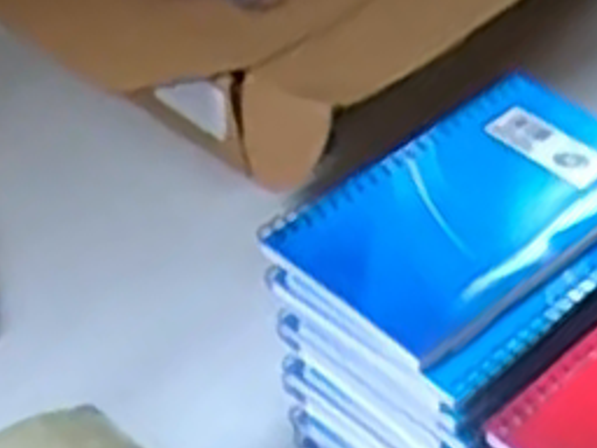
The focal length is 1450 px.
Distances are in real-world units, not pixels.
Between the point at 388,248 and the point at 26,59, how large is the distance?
12.22 inches

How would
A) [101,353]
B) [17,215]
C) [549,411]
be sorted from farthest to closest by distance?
[17,215]
[101,353]
[549,411]

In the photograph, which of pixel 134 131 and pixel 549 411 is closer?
pixel 549 411

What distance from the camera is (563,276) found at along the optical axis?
49.2cm

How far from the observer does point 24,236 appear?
2.292 feet

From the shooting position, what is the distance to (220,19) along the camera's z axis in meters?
0.714

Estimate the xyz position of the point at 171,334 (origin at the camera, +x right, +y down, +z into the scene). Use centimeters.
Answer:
(-5.5, 4.8, 63.7)

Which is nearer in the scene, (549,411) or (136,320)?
(549,411)

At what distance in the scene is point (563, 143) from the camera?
20.96 inches

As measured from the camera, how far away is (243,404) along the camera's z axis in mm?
606

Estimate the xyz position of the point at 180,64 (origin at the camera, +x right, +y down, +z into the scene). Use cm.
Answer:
(-5.6, -7.6, 70.2)

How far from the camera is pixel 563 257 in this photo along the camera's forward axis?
1.621 feet

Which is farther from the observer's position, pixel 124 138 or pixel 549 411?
pixel 124 138

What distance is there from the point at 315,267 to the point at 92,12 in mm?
277

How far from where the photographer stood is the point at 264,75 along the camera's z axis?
2.198 feet

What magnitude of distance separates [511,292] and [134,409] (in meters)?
0.200

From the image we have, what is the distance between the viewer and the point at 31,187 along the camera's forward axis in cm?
71.7

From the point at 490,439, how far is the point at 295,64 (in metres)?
0.279

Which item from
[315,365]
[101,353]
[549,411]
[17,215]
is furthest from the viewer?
[17,215]

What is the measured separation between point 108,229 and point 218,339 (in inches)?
3.53

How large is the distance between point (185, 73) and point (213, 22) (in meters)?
0.033

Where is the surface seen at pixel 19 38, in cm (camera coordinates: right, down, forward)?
(-13.9, -9.3, 74.7)

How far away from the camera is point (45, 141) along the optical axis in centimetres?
72.8
